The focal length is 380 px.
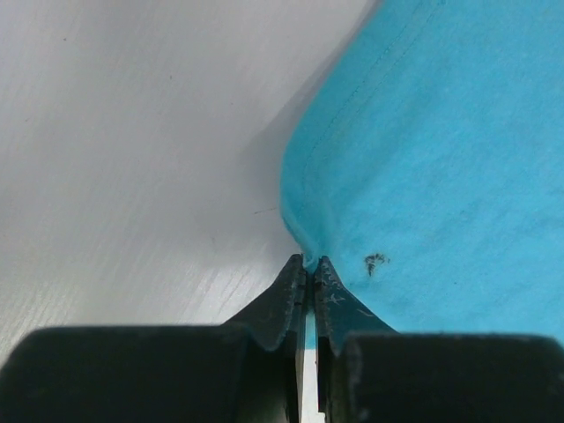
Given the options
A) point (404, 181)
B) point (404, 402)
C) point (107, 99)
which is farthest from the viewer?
point (404, 181)

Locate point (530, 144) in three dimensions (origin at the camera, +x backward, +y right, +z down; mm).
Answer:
(-161, 112, -30)

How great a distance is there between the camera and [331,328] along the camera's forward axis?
0.251ft

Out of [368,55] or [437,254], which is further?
[437,254]

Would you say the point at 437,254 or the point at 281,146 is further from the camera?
the point at 437,254

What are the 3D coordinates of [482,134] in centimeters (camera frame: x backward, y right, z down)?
(-15.7, 8.7, -3.4)

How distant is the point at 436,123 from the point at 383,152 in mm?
25

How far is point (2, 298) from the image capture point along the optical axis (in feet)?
0.52

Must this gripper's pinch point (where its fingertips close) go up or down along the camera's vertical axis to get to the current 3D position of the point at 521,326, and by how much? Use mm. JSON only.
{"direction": "down", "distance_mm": 42}

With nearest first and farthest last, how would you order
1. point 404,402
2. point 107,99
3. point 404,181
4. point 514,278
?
point 404,402
point 107,99
point 404,181
point 514,278

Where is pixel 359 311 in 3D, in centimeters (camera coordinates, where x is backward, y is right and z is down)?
(-8.8, 1.9, 2.4)

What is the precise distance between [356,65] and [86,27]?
0.09 metres

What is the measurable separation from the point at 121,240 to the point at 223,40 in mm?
86

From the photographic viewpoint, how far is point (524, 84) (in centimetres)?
15.2

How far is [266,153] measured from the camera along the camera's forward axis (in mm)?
151

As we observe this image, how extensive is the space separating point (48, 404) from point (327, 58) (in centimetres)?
13.7

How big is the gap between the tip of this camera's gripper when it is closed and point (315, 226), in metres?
0.02

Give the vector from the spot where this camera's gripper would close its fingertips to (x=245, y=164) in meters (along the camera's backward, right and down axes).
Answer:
(-0.003, -0.025, -0.039)

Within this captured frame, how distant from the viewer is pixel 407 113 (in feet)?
0.50

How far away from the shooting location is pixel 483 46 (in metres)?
0.15

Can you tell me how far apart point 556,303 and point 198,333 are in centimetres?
22.4

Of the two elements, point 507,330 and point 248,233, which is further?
point 507,330

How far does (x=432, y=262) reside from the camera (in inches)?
6.85

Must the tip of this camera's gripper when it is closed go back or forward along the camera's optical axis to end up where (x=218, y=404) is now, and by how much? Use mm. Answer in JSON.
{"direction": "back", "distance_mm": 115}

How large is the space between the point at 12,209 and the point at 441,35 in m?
0.17

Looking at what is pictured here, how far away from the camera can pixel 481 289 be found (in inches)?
7.16

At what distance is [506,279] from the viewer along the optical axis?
182 millimetres
